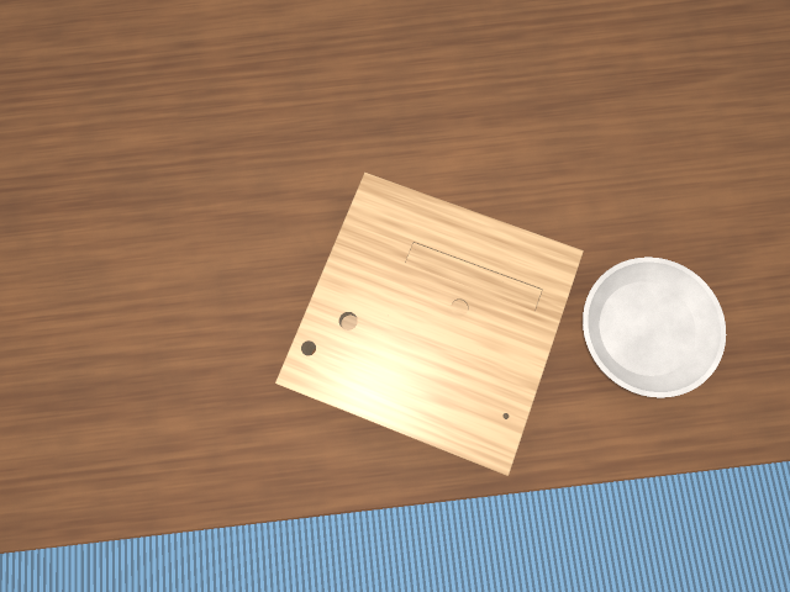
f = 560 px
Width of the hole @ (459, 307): 1.5 cm
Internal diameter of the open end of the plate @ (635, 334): 12.1 cm
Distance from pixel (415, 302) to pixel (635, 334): 21.6 cm
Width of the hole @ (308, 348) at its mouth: 1.3 cm
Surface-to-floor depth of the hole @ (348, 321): 1.8 cm
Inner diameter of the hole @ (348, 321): 1.6 cm
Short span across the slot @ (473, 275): 2.1 cm
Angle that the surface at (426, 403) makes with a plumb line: 90 degrees
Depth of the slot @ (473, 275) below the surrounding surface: 0.3 cm
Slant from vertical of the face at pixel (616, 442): 90 degrees
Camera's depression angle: 78 degrees
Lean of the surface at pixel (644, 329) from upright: 90 degrees
